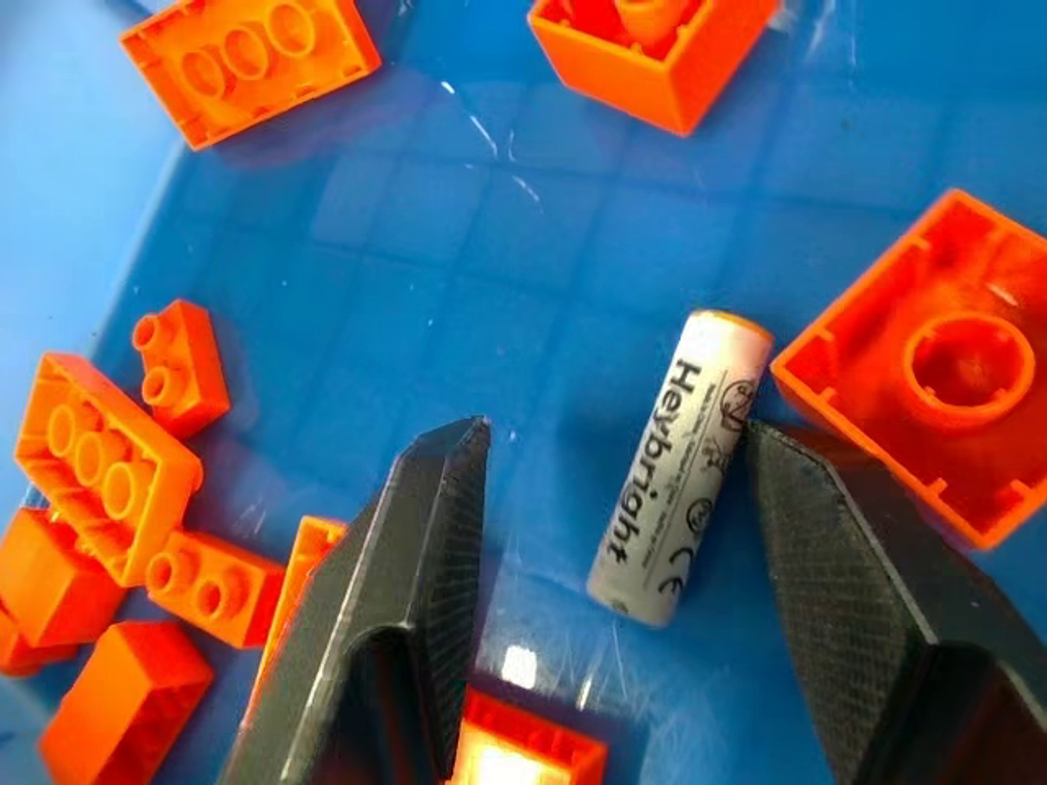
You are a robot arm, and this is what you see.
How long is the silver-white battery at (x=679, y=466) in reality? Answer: Probably 0.049 metres.
